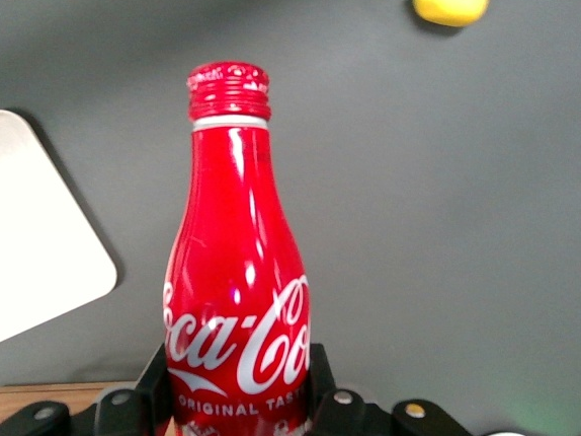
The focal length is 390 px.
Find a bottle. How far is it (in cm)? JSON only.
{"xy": [235, 294], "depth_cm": 11.3}
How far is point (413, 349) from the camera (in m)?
0.585
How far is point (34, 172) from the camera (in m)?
0.492
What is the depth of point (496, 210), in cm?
52.8
